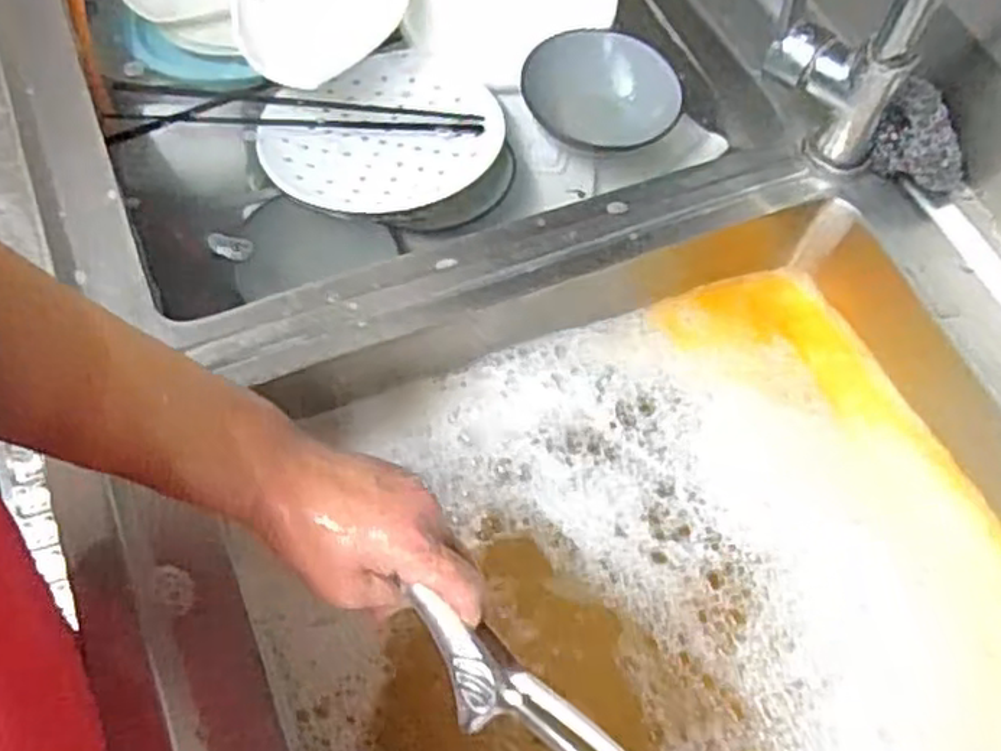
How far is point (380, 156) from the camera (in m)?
0.72
